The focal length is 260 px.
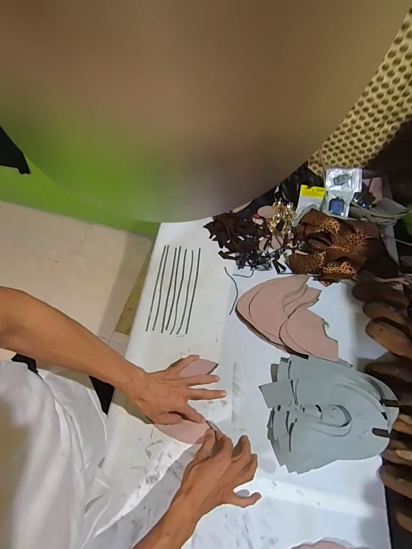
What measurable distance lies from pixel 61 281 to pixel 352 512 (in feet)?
5.262

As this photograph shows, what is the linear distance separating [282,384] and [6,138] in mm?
1545

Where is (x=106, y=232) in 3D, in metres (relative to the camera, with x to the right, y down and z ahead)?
(-0.624, -0.263, 1.655)

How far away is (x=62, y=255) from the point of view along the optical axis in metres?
1.591

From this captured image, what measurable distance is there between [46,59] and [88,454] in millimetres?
1208

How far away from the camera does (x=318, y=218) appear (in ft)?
2.366

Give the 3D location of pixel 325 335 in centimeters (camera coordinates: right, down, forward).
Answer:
(28.6, 14.6, 62.9)

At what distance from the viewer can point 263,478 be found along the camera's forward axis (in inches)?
20.51

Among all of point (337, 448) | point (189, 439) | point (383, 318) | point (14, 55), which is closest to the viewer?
point (337, 448)

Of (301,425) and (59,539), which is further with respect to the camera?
(301,425)

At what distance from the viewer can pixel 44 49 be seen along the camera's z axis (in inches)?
34.76

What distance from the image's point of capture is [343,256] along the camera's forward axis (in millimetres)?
643

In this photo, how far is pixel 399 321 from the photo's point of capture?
623mm

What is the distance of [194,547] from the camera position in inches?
18.75

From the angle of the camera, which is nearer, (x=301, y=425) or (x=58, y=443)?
(x=58, y=443)

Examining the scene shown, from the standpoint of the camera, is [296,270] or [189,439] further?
[296,270]

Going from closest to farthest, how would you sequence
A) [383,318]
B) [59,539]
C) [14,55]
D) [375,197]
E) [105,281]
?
[59,539], [383,318], [375,197], [14,55], [105,281]

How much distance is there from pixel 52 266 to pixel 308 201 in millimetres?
1469

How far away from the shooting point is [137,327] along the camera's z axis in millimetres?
633

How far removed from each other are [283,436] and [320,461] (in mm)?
75

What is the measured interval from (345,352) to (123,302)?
1.248 m

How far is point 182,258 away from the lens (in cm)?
72.2

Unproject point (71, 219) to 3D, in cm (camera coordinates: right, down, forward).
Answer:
(-83.4, -34.0, 163.3)
